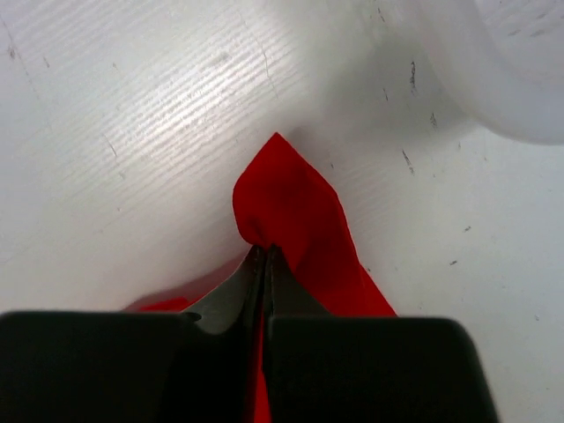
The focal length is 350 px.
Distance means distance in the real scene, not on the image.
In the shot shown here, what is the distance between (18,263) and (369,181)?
19.8 centimetres

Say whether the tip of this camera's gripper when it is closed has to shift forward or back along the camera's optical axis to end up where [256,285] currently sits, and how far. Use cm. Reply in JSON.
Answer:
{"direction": "back", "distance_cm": 4.9}

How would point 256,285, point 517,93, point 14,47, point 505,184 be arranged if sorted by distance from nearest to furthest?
point 517,93
point 256,285
point 14,47
point 505,184

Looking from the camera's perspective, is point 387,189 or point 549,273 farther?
point 549,273

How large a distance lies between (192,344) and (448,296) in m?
0.209

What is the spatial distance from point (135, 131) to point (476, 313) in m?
0.227

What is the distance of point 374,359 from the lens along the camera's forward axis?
3.1 centimetres

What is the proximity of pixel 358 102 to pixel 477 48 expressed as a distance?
105mm

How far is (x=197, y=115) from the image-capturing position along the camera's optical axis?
17.3 centimetres

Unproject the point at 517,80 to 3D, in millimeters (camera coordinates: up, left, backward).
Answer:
(31, -53, -77)

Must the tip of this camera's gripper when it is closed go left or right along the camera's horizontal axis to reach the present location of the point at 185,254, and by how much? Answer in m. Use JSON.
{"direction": "left", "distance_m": 0.048}

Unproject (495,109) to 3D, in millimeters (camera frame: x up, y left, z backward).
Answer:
(25, -49, -79)

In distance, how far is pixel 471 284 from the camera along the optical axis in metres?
0.211

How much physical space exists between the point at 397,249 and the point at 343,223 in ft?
0.126

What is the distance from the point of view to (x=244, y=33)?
164mm

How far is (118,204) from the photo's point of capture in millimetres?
183

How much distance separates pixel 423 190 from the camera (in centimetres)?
19.2

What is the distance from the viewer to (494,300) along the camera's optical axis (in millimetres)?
215

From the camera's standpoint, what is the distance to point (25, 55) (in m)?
0.161

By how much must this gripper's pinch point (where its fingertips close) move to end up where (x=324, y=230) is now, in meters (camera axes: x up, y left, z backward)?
(0.009, -0.029, -0.037)

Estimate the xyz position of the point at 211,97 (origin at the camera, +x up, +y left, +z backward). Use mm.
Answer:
(59, 35, -171)

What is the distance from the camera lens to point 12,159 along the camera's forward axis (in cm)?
17.3

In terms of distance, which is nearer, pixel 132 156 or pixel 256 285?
pixel 256 285

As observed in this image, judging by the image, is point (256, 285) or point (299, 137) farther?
point (299, 137)

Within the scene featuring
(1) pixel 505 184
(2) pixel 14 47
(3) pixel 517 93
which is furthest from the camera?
(1) pixel 505 184

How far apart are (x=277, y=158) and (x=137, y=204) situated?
0.257ft

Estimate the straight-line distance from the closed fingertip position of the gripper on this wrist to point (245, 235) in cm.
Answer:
3.9
